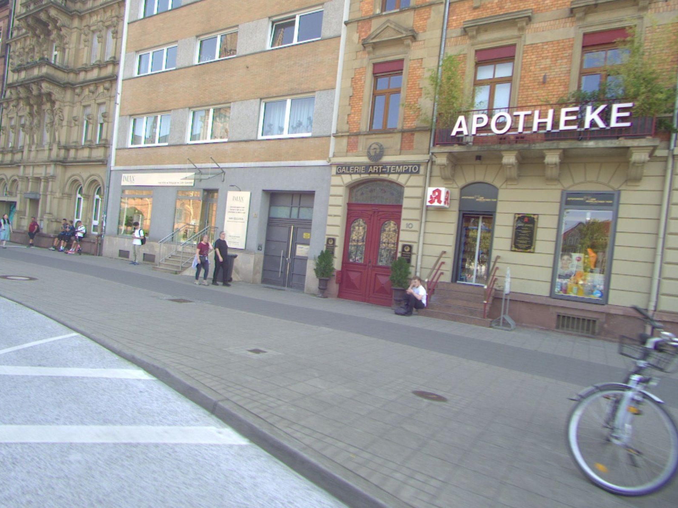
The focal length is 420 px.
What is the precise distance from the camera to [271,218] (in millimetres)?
16697

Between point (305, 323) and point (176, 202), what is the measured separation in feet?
42.4

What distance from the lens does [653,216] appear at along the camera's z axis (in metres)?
9.97

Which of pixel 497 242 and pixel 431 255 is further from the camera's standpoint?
pixel 431 255

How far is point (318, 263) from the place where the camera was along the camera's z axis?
13.9m

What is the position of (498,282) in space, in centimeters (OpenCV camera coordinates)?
(444, 79, 1161)

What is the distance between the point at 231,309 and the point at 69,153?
20.3 m

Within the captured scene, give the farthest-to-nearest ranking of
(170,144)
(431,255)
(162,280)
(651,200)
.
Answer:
(170,144) > (162,280) > (431,255) > (651,200)

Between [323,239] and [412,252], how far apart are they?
11.3ft

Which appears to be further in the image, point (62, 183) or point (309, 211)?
point (62, 183)

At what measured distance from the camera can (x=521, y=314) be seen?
11.3 meters

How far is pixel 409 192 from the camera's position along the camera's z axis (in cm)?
1301

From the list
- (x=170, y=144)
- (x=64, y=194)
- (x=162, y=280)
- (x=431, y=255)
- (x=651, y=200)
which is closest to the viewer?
(x=651, y=200)

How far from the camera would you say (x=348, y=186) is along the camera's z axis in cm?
1432

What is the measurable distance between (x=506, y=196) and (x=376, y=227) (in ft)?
13.6

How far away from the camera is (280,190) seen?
15864 millimetres

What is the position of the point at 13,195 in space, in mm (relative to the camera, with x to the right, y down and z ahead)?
(-21441, -3694, 27621)

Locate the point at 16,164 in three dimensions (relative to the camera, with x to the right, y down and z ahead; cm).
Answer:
(-1998, -530, 2605)

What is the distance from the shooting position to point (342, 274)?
14447 mm

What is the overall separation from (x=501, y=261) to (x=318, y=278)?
5.74 meters

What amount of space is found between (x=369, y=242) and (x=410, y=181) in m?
2.37

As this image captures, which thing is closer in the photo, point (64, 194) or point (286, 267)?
point (286, 267)

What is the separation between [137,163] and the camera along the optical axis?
67.3 ft
